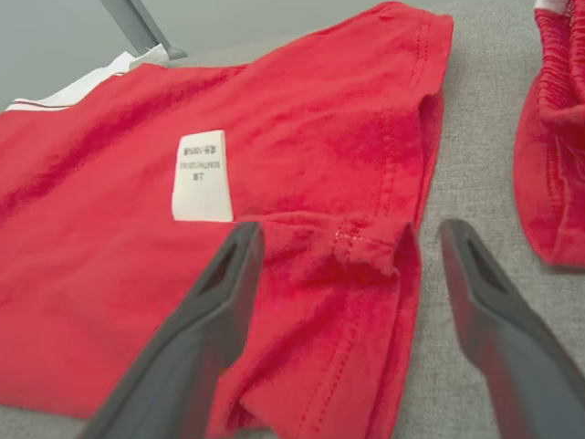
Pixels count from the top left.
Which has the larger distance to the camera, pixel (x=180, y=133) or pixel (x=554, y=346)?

The more distant is pixel (x=180, y=133).

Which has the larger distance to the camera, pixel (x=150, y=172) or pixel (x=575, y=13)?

The more distant is pixel (x=150, y=172).

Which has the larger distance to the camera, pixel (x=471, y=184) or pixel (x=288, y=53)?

The more distant is pixel (x=288, y=53).

